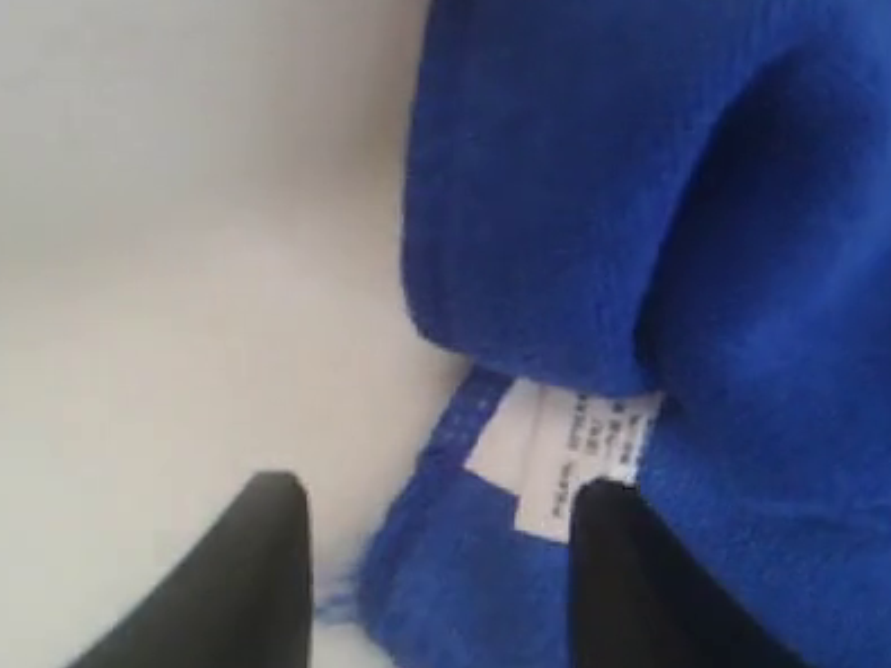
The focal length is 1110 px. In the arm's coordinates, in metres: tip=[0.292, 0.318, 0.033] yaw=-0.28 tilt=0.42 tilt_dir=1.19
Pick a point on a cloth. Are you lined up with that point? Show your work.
Cloth: at (790, 111)
Going straight down, the gripper lands at: (422, 526)
Offset right in the picture ≈ 0.046 m
Offset up in the picture ≈ 0.055 m
Picture right, in the arm's axes = (cos(yaw), sin(yaw)) = (cos(-0.28), sin(-0.28)) = (0.961, -0.276)
Picture up, in the arm's axes = (-sin(yaw), cos(yaw)) = (0.276, 0.961)
Move = offset right * picture right + offset up * picture up = 0.046 * (0.961, -0.276) + 0.055 * (0.276, 0.961) = (0.059, 0.040) m
Target = tip + move = (0.292, 0.318) + (0.059, 0.040) = (0.351, 0.358) m
Distance to move = sqrt(0.059^2 + 0.040^2) = 0.071 m
Lined up (within 0.02 m)? 0.071 >= 0.02, so no
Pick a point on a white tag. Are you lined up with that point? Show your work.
White tag: at (549, 438)
Going straight down, the gripper lands at: (422, 526)
Offset right in the picture ≈ 0.016 m
Offset up in the picture ≈ 0.012 m
Picture right, in the arm's axes = (cos(yaw), sin(yaw)) = (cos(-0.28), sin(-0.28)) = (0.961, -0.276)
Picture up, in the arm's axes = (-sin(yaw), cos(yaw)) = (0.276, 0.961)
Move = offset right * picture right + offset up * picture up = 0.016 * (0.961, -0.276) + 0.012 * (0.276, 0.961) = (0.019, 0.007) m
Target = tip + move = (0.292, 0.318) + (0.019, 0.007) = (0.311, 0.325) m
Distance to move = sqrt(0.019^2 + 0.007^2) = 0.02025 m
Lined up (within 0.02 m)? 0.02025 >= 0.02, so no
